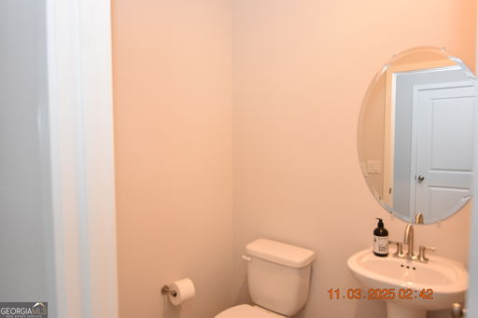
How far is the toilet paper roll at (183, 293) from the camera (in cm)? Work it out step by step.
Edge pixels: (182, 278), (182, 303)
Physical span ≈ 15.6 cm
Span in the image = 303 − 278 = 25 px
Focal length ≈ 320 px
Depth = focal length × physical span / span in the image = 320 × 15.6 / 25 = 199.7 cm
